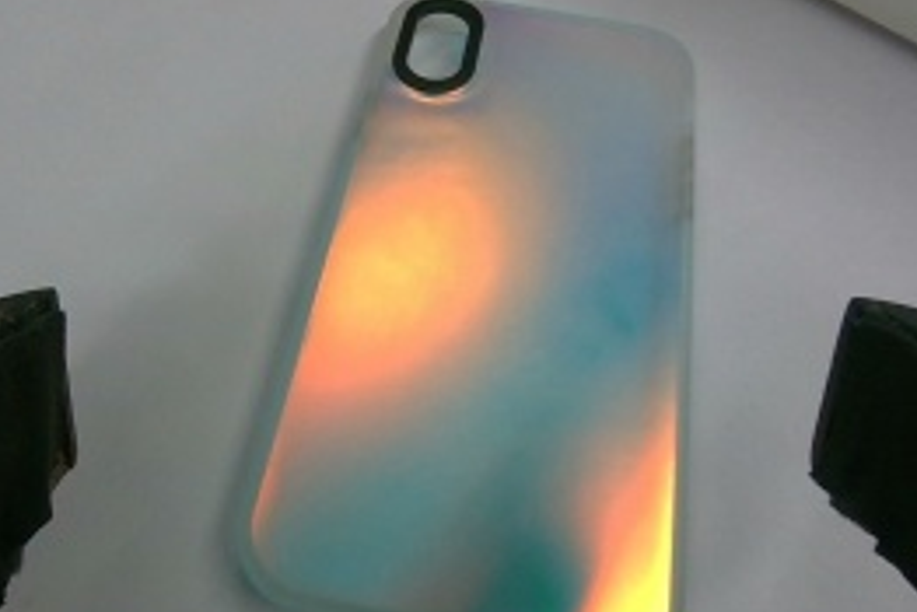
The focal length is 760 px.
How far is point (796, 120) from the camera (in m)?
0.18
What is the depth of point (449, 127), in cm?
18.0
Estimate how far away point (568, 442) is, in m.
0.14
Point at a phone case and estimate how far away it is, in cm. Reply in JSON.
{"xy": [460, 508], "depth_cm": 13.7}
